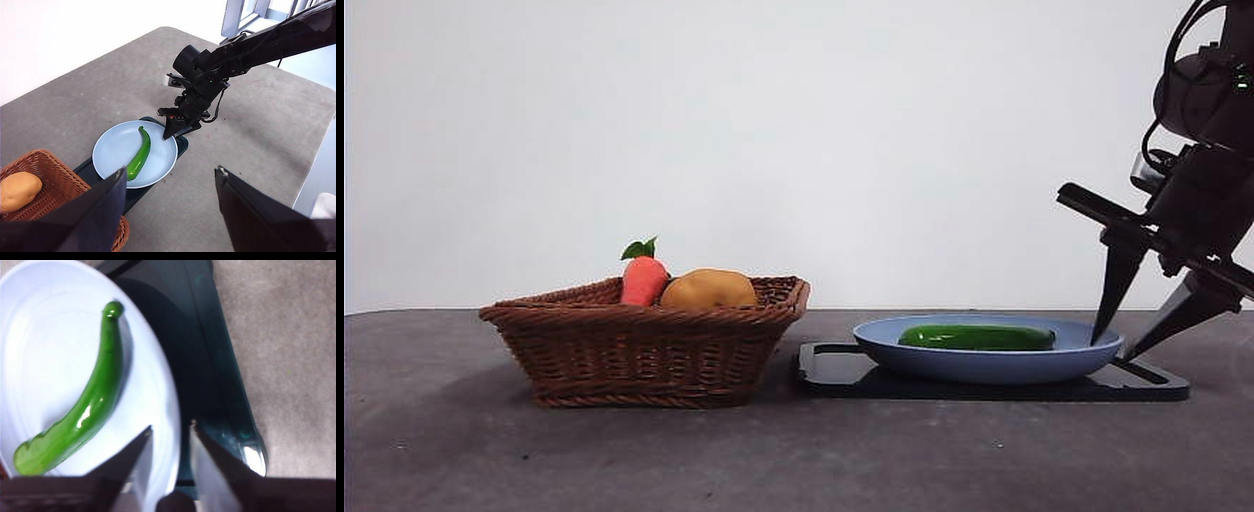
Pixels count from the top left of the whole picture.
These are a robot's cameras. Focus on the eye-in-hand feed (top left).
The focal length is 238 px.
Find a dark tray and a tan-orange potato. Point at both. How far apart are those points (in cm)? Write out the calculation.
Dark tray: pixel (180, 145), depth ≈ 62.0 cm
Tan-orange potato: pixel (18, 189), depth ≈ 44.8 cm
Gap across the image ≈ 31.8 cm
Depth gap = 62.0 − 44.8 = 17.2 cm
Distance = √(gap across the image² + depth gap²) = √(31.8² + 17.2²) = 36.2 cm
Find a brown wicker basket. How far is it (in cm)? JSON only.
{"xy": [53, 178], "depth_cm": 51.1}
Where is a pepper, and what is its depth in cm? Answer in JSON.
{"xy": [139, 152], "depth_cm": 57.1}
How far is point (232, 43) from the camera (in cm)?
42.7
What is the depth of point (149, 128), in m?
0.65
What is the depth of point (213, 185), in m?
0.54
